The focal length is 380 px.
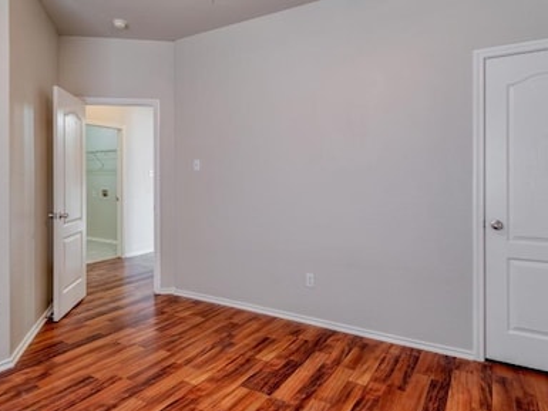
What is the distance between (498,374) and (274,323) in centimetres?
154

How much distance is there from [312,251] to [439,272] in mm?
929

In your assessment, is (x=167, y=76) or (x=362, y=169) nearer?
(x=362, y=169)

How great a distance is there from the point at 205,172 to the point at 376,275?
6.01 ft

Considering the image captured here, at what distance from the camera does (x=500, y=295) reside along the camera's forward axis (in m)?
2.86

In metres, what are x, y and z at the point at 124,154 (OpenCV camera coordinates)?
(-2.39, -0.82, 5.70)

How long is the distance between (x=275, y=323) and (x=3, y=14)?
10.1 ft

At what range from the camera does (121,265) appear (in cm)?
523

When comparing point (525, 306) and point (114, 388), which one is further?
point (525, 306)

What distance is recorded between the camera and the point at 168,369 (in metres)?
2.45

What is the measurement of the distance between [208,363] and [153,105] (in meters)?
2.60

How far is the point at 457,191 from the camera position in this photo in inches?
114

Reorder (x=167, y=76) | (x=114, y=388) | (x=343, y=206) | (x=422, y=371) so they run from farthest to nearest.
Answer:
(x=167, y=76), (x=343, y=206), (x=422, y=371), (x=114, y=388)

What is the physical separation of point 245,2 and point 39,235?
2610mm

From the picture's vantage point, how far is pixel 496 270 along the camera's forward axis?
2854mm

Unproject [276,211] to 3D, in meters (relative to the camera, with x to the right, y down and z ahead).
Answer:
(0.00, 0.05, 3.51)

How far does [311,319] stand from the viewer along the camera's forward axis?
3408mm

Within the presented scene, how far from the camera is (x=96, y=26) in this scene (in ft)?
10.8

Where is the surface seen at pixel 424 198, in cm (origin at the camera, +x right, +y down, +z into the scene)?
(104, -6, 298)

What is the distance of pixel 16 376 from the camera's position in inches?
85.9

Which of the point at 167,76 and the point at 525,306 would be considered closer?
the point at 525,306

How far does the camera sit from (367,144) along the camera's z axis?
3.13m

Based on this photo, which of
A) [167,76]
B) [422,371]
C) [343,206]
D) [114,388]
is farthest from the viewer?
[167,76]
